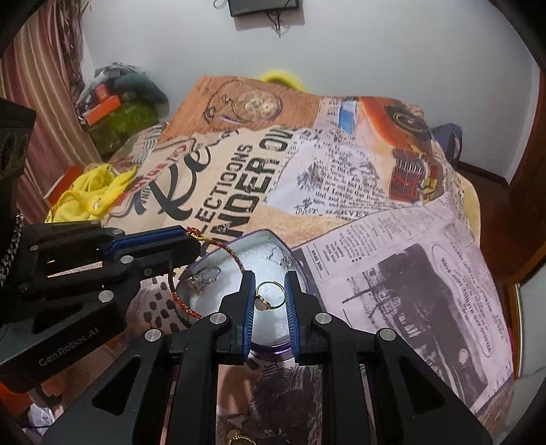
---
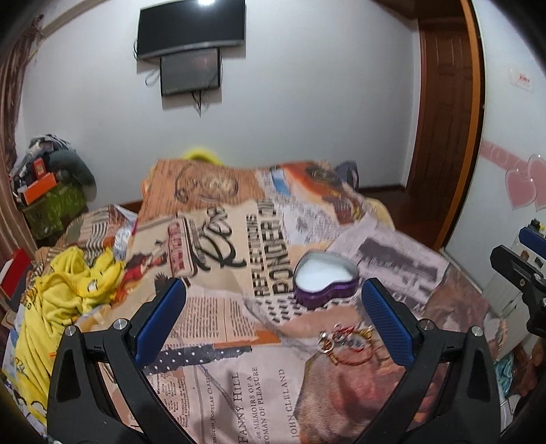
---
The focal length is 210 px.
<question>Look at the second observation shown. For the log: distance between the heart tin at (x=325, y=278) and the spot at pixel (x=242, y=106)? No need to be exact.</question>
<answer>About 136 cm.</answer>
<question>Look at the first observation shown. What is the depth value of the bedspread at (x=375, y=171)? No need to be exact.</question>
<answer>That's 27 cm.</answer>
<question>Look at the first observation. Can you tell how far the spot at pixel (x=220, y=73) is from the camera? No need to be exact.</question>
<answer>Looks like 113 cm.</answer>
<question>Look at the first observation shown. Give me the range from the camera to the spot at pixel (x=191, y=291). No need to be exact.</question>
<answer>Looks like 15 cm.</answer>
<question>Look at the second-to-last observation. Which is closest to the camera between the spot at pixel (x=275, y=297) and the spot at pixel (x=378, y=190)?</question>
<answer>the spot at pixel (x=275, y=297)</answer>
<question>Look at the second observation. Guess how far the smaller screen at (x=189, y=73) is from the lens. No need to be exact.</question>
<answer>About 102 cm.</answer>
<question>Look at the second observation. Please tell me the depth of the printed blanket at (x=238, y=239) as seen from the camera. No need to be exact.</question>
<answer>Maybe 41 cm.</answer>
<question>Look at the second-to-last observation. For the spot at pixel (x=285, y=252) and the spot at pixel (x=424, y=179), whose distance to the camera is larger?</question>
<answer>It's the spot at pixel (x=424, y=179).</answer>
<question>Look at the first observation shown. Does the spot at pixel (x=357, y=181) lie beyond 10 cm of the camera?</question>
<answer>Yes.</answer>
